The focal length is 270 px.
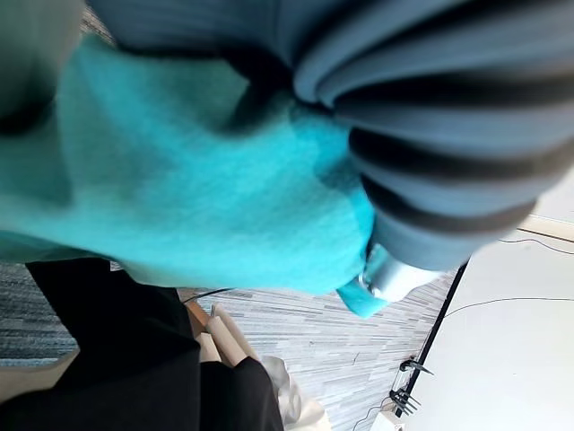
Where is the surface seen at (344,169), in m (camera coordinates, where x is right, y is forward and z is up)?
(0.014, 0.074, 0.015)

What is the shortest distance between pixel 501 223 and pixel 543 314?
1.891 m

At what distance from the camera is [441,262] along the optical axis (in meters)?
0.078

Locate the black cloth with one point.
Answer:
[117,359]

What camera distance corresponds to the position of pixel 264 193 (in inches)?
2.80

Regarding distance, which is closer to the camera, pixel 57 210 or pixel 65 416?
pixel 57 210

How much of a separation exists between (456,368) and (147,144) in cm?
206.1

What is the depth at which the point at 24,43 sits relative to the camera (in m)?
0.079

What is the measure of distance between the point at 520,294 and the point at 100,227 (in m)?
1.978

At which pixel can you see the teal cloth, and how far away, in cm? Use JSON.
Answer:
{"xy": [188, 189], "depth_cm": 6.9}

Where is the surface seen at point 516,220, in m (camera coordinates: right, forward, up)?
(0.053, 0.065, 0.001)

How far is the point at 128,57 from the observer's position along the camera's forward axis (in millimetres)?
60

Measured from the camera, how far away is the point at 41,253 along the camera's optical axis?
0.096 metres

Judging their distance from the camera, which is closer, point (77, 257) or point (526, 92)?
point (526, 92)

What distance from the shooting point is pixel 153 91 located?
0.204 feet

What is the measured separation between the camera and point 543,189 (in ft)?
0.182

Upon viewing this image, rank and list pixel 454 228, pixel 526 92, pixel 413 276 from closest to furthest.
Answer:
pixel 526 92
pixel 454 228
pixel 413 276

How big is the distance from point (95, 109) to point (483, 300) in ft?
6.658

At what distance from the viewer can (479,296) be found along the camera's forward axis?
5.444 feet
